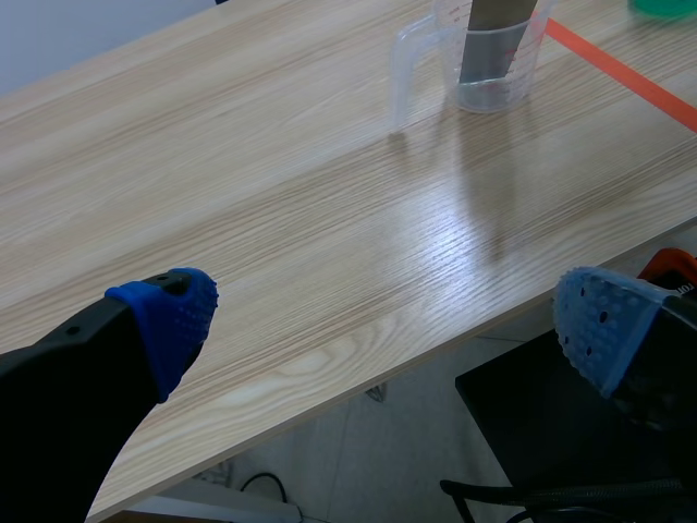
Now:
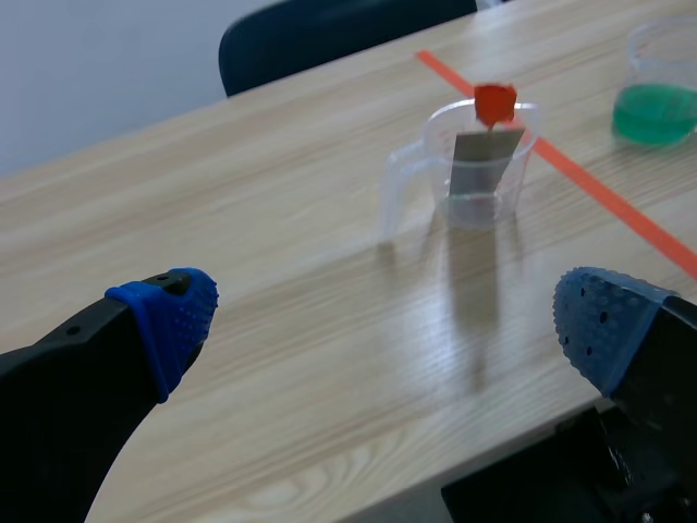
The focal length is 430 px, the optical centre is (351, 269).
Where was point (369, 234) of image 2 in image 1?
[379, 126]
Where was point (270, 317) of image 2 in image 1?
[285, 210]
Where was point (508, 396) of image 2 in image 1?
[527, 262]
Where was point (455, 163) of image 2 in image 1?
[469, 33]
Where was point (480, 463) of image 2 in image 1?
[502, 324]
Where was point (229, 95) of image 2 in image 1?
[218, 3]
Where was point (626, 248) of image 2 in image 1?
[642, 121]
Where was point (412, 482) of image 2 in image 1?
[438, 342]
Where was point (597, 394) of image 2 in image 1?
[614, 254]
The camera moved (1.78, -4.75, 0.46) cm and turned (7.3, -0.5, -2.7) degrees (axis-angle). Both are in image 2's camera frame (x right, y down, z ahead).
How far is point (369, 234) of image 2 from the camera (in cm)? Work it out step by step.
Match in image 1: (379, 126)
Lens distortion: small
Without the rotation = (379, 126) rotated by (-7.3, 0.5, 2.7) degrees = (387, 186)
Shift in y = 186 - 234 = -48 px
Pixels from centre = 186 - 269 = -83 px
Depth = (focal length * move down - pixels from centre * move ahead) / shift = (430 * (-4.75) - (-83) * 0.46) / (-48) = (-2042.5 - (-38.18)) / (-48) = -2004.32 / (-48) = 41.8 cm
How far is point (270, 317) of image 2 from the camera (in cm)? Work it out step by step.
Match in image 1: (285, 210)
Lens distortion: small
Without the rotation = (285, 210) rotated by (-7.3, 0.5, 2.7) degrees = (291, 262)
Shift in y = 262 - 317 = -55 px
Pixels from centre = 262 - 269 = -7 px
Depth = (focal length * move down - pixels from centre * move ahead) / shift = (430 * (-4.75) - (-7) * 0.46) / (-55) = (-2042.5 - (-3.22)) / (-55) = -2039.28 / (-55) = 37.1 cm
